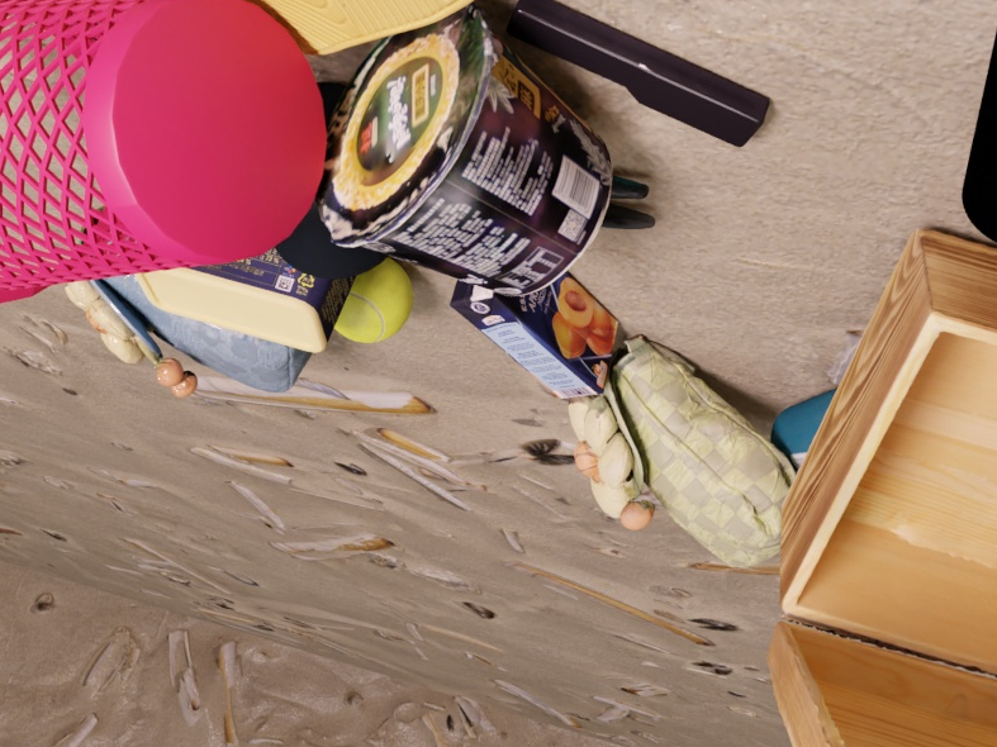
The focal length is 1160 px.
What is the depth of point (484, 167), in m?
0.553
